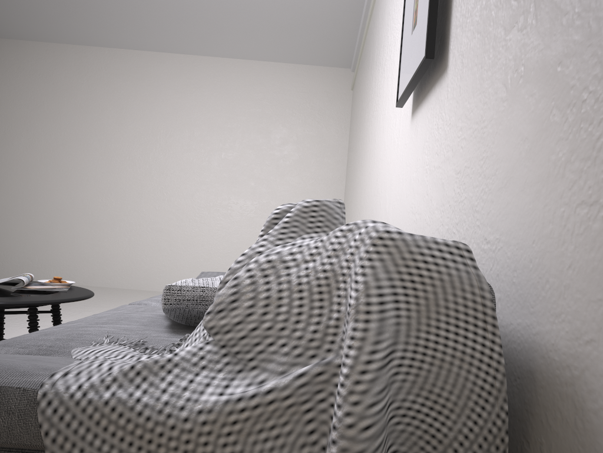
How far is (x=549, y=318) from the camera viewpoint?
801 millimetres

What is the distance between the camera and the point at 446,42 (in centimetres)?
166

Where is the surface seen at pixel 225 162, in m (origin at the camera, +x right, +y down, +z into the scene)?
(-1.31, -0.87, 7.03)

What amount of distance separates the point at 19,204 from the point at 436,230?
694 cm

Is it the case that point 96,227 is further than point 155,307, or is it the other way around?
point 96,227

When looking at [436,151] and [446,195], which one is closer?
[446,195]

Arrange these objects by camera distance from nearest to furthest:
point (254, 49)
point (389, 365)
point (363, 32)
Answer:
point (389, 365) → point (363, 32) → point (254, 49)

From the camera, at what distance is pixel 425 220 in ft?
5.75

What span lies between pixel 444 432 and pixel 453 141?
2.98 feet

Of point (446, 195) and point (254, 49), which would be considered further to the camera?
point (254, 49)

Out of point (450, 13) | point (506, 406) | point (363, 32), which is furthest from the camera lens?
point (363, 32)

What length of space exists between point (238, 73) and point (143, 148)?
1.63 meters

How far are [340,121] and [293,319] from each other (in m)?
6.47

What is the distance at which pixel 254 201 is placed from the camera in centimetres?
701

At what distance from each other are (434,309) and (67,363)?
25.8 inches

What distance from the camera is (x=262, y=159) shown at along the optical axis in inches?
277

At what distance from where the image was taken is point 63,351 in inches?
47.2

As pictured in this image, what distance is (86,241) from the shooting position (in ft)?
22.8

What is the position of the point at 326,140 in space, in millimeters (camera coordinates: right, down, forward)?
(56, -1177, 7070)

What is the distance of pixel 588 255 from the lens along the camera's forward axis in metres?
0.70

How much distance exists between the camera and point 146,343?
4.26 ft

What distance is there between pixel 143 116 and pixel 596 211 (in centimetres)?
708

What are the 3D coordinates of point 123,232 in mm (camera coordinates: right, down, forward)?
(-2649, 75, 6966)
